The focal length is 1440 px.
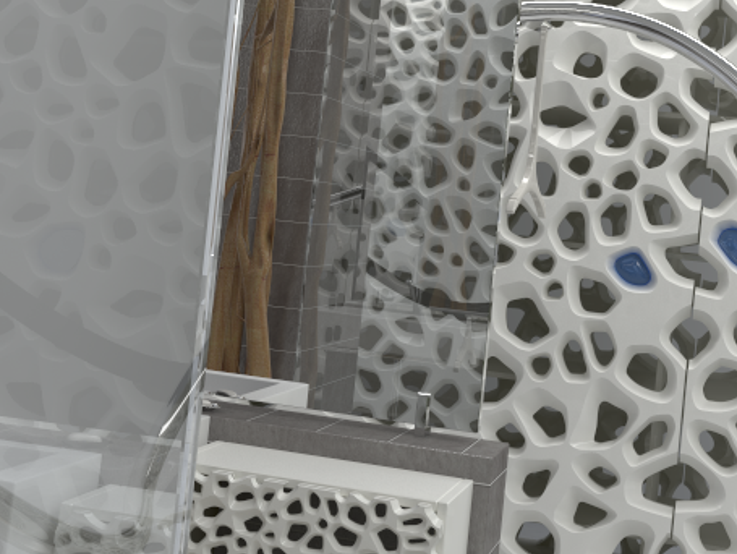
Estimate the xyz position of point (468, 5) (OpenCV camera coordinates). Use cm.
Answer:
(19, -51, 267)

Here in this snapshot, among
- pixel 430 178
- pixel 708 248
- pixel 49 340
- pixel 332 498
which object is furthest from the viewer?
pixel 708 248

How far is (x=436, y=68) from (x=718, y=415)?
2.46 m

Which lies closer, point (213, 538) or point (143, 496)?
point (143, 496)

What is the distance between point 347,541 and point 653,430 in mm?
2668

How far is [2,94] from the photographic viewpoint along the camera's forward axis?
73 cm

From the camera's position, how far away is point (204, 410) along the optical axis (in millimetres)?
2725

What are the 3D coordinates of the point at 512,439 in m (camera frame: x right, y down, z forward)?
(0.60, 0.67, 6.08)

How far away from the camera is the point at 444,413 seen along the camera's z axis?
2696 mm

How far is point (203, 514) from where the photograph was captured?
2420mm

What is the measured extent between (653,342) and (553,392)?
0.37 meters

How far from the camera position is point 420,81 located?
106 inches

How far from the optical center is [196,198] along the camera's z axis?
1022mm

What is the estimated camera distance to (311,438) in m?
2.63

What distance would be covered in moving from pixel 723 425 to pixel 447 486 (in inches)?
99.1

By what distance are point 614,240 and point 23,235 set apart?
4.21 m

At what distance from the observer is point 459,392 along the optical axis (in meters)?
2.69

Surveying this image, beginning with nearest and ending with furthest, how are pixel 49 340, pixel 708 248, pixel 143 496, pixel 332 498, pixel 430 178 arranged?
pixel 49 340 → pixel 143 496 → pixel 332 498 → pixel 430 178 → pixel 708 248

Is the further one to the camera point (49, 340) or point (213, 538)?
point (213, 538)

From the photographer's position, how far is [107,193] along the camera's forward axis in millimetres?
874

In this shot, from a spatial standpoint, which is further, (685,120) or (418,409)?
(685,120)

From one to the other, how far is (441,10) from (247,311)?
27.1 inches

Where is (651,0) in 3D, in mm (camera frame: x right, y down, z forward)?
(947, -923, 4786)
